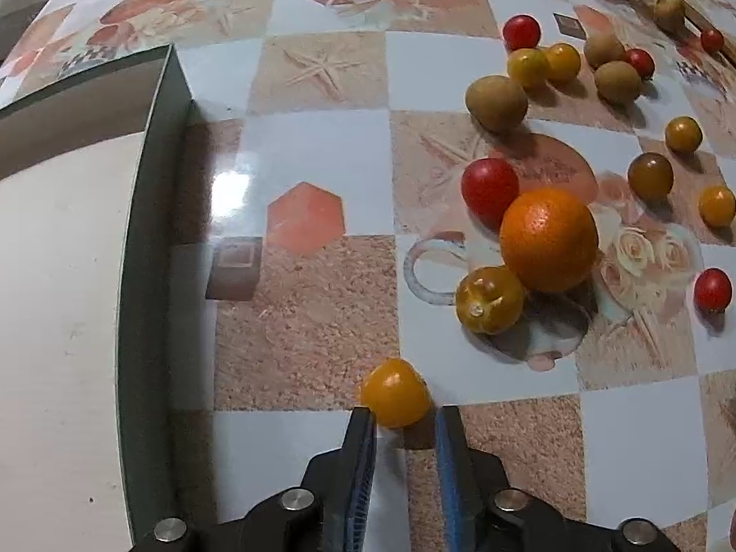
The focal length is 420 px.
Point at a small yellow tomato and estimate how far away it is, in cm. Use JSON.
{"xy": [396, 392], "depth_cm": 12.4}
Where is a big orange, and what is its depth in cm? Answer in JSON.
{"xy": [548, 240], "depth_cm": 12.8}
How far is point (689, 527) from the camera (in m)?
0.133
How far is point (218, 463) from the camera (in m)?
0.127
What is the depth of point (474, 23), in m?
0.199
